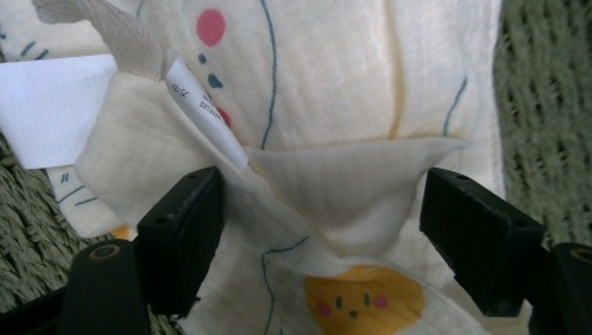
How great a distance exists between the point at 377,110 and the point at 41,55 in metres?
0.110

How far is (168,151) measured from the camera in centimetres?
9.1

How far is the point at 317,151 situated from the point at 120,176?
58 mm

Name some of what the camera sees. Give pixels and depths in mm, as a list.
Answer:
- cream printed cloth [328,91]: 97 mm

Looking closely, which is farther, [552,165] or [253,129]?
[552,165]

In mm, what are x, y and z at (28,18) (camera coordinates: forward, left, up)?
(97, 86, 48)

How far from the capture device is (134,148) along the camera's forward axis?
0.290 ft

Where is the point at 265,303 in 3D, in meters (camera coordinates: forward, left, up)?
(0.098, 0.010, -0.044)

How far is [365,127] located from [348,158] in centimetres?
1.3

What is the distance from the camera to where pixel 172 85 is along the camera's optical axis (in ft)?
0.277

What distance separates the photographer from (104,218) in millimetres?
95

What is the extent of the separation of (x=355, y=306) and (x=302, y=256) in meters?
0.031

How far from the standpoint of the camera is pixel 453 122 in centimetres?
9.5

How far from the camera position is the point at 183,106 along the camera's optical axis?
86mm

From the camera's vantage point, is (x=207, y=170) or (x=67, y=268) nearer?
(x=207, y=170)

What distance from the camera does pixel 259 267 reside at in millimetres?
97

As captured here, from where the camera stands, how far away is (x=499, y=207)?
7.0 centimetres
